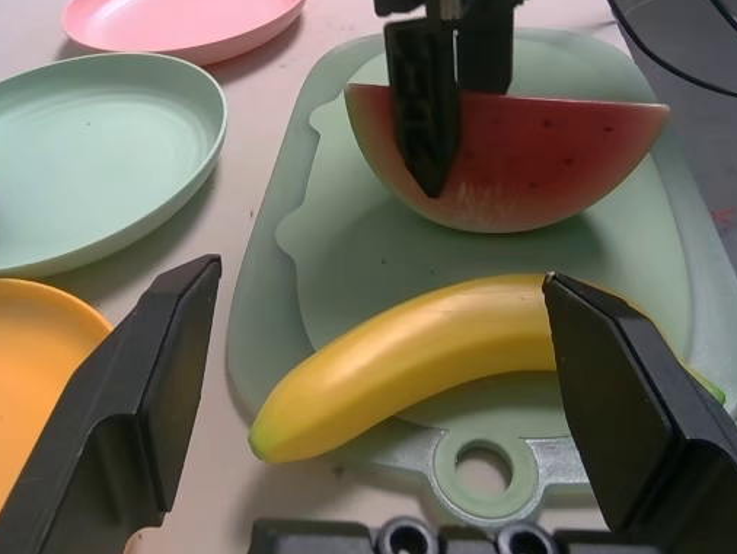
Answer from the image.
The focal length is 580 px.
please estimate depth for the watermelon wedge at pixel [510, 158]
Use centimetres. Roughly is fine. 25 centimetres
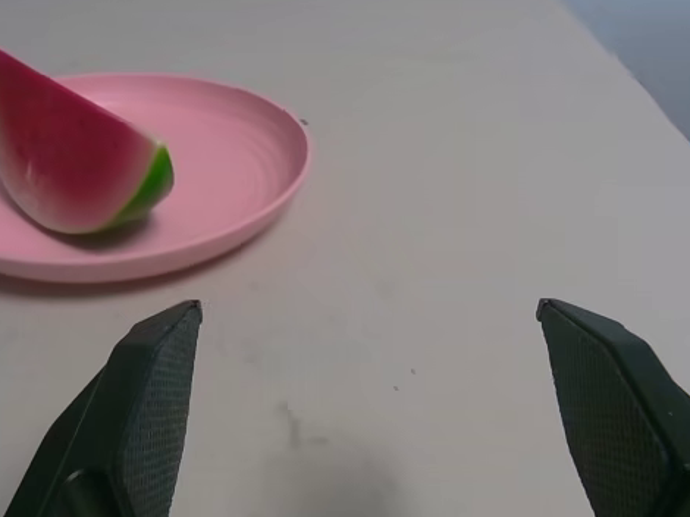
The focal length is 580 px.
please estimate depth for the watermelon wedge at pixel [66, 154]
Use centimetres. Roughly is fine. 24 centimetres
